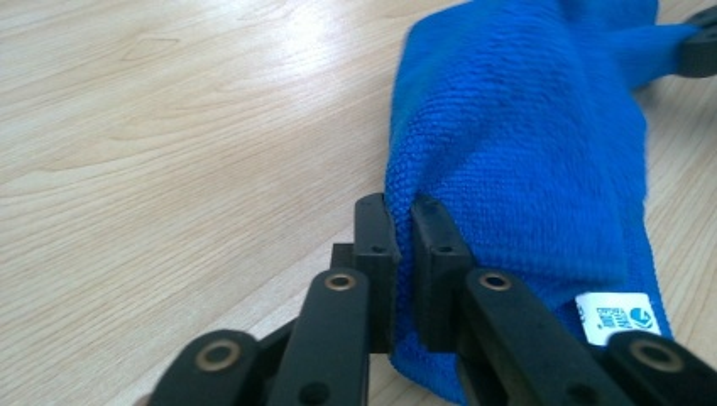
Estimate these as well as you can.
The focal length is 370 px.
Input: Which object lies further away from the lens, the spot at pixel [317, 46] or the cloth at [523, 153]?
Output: spot at pixel [317, 46]
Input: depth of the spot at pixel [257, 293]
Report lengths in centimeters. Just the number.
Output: 13.5
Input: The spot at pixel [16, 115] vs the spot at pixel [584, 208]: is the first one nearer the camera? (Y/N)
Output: N
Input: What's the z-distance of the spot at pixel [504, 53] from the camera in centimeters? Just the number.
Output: 12.5
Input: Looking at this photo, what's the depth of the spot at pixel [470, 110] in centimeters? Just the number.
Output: 10.6
